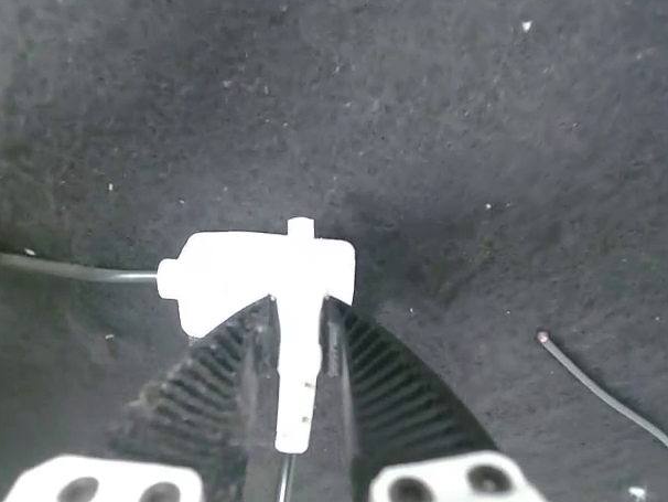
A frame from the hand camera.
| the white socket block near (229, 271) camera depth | 0.14 m |
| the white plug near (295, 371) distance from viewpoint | 0.12 m |
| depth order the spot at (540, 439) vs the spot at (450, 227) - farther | the spot at (540, 439) |
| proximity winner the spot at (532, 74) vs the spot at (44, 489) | the spot at (44, 489) |
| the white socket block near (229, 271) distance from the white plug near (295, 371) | 0.04 m |
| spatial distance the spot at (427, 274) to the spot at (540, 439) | 0.09 m |
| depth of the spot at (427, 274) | 0.15 m |
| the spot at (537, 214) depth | 0.13 m |
